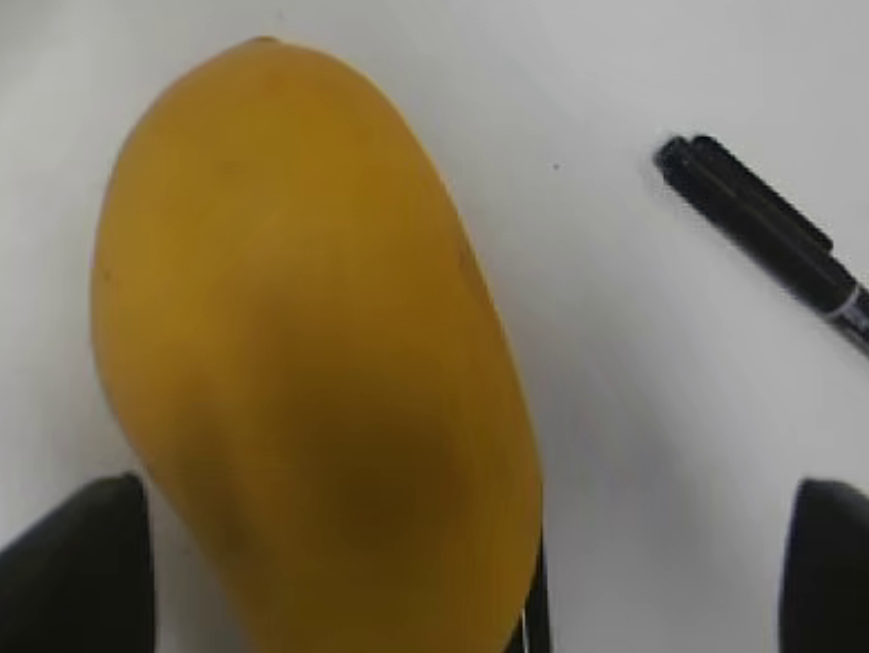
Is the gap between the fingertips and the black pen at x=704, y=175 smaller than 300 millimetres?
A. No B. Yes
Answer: B. Yes
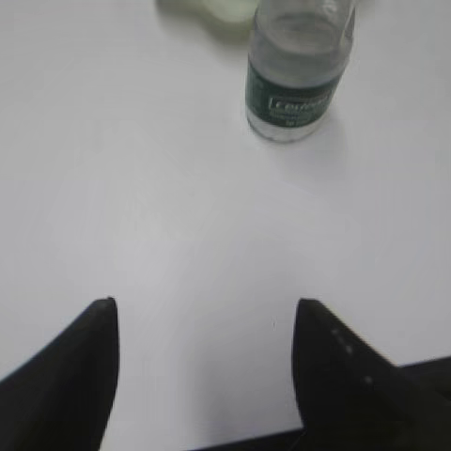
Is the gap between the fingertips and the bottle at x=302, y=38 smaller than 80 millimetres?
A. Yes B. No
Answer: B. No
